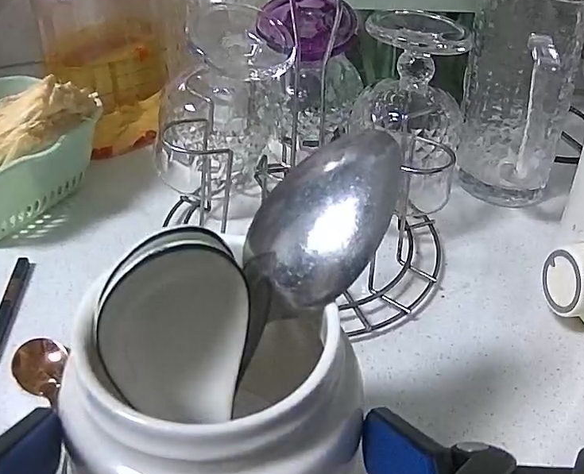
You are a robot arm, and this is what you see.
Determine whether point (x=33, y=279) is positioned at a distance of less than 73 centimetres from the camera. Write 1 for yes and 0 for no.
1

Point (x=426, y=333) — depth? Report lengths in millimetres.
Roughly 307 millimetres.

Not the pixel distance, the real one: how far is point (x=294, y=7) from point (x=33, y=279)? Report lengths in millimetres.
About 221 millimetres, straight-line.

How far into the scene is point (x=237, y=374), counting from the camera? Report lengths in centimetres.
Approximately 13.4 centimetres.

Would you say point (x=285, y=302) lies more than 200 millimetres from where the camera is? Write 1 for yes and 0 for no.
0

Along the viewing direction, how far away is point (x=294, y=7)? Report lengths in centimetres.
It's about 31.3 centimetres away.

